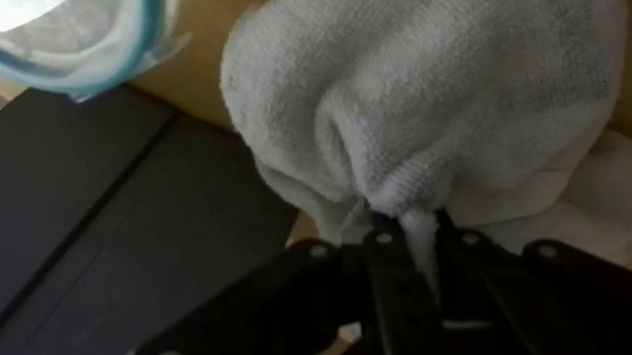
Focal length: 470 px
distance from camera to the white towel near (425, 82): 4.9 inches
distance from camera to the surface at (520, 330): 3.4 inches
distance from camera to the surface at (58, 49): 7.5 inches
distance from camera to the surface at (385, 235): 5.1 inches
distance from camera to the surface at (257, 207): 11.1 inches
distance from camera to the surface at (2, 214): 9.4 inches
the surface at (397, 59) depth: 4.9 inches
